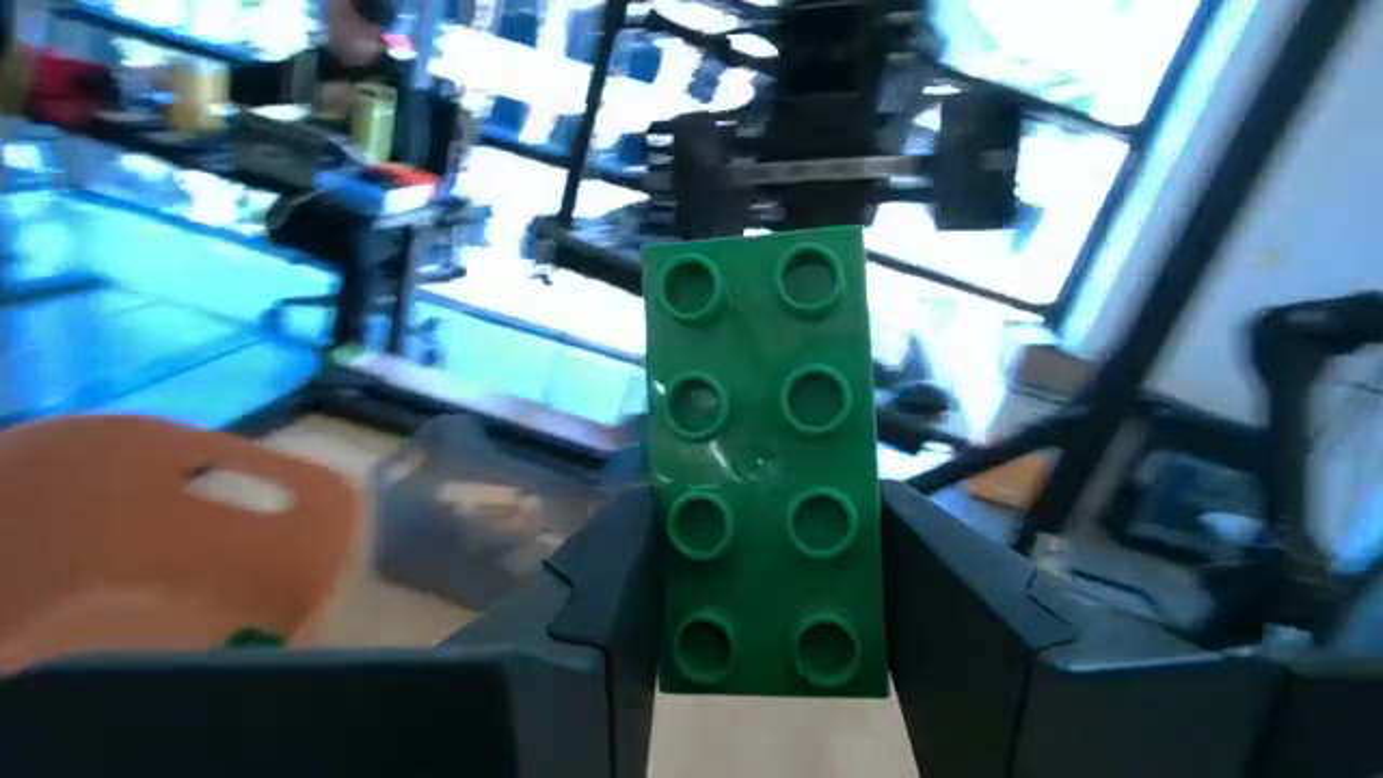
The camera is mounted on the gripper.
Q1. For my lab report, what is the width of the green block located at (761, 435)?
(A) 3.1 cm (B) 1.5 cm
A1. A

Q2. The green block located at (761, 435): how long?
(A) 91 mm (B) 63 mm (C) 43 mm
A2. B

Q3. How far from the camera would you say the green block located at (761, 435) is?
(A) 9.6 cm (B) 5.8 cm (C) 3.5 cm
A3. A

